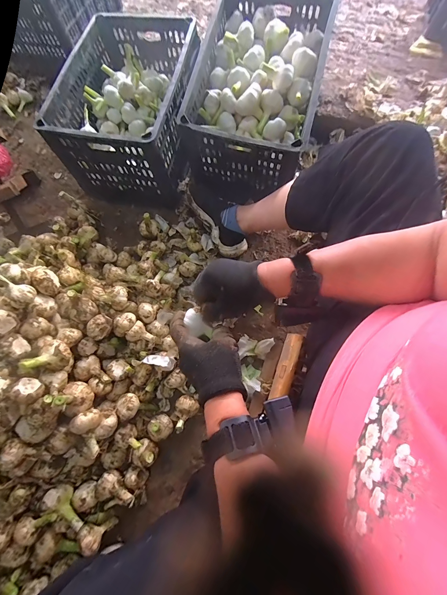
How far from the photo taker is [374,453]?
167 millimetres

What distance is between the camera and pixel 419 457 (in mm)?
136

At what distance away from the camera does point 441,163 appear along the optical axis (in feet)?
2.201

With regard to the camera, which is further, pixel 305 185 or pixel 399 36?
pixel 399 36

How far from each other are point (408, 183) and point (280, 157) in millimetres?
298

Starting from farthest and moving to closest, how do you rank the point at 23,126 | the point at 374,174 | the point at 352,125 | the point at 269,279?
the point at 23,126, the point at 352,125, the point at 374,174, the point at 269,279

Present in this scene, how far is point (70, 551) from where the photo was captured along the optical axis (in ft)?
1.587

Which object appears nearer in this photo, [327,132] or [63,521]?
[63,521]

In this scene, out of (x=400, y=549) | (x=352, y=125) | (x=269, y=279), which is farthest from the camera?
(x=352, y=125)

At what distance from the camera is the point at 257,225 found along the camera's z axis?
0.624 m

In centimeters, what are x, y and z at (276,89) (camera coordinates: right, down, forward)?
(12.5, -49.5, 60.7)

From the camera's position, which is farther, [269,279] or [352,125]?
[352,125]

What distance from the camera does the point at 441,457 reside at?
0.415 feet

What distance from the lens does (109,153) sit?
614mm

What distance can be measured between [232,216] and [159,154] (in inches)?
8.76

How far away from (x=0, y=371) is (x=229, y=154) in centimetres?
65.6

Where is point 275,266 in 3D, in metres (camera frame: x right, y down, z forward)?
(0.067, -0.041, 0.330)

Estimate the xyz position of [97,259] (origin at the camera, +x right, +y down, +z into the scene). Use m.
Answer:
(-0.329, -0.099, 0.666)

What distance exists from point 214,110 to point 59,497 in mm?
924

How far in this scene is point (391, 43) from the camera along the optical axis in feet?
3.067

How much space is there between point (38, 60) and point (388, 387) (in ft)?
4.916

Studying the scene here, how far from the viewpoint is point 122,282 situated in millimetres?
625

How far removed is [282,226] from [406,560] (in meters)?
0.567
